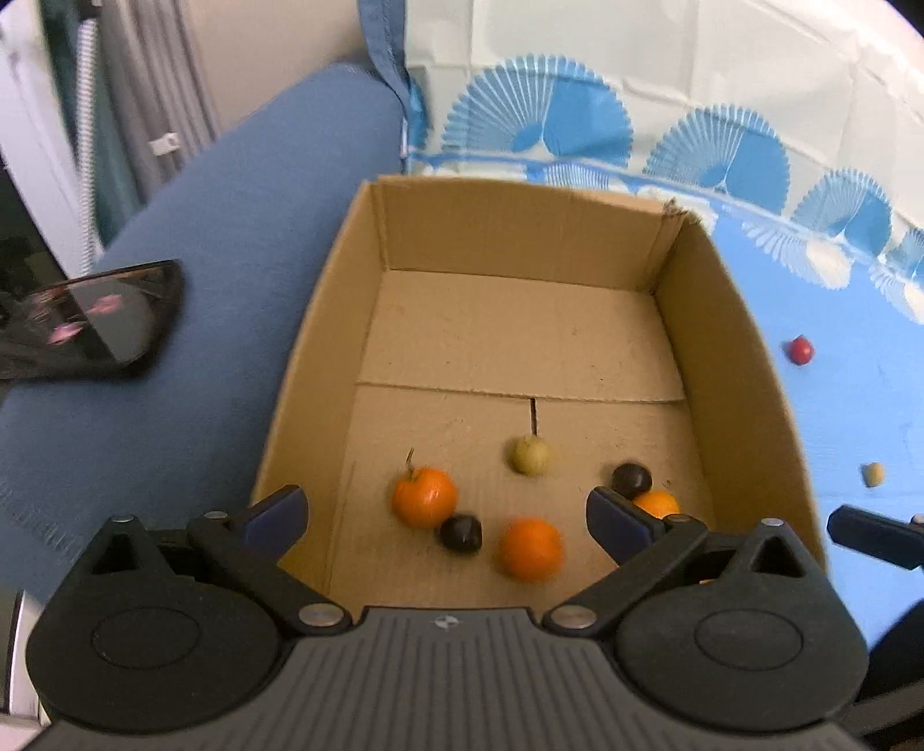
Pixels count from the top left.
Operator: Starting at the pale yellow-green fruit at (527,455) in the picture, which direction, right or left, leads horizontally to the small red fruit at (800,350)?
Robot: Right.
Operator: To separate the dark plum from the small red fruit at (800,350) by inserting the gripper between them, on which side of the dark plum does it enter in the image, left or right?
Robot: Right.
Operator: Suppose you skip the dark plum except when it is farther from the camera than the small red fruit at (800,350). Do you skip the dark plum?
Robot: Yes.
